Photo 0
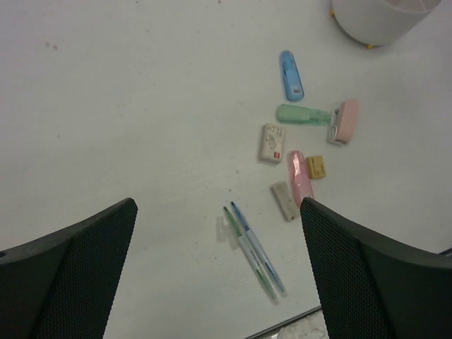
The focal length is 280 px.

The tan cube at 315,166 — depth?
40.2 cm

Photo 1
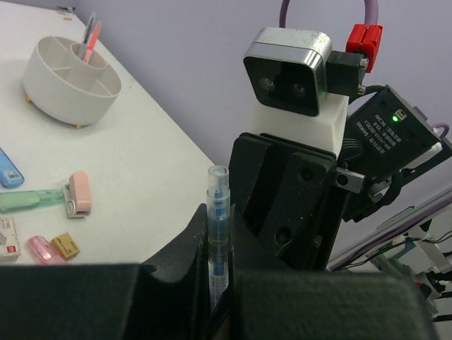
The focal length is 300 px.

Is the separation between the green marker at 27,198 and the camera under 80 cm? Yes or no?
yes

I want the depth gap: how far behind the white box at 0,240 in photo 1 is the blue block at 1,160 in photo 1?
6.6 cm

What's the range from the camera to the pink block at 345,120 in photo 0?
40.0 cm

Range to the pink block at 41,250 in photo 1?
38.2 cm

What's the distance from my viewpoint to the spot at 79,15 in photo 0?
40.3 cm

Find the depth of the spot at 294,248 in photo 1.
16.6 cm

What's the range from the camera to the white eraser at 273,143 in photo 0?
39.4 cm

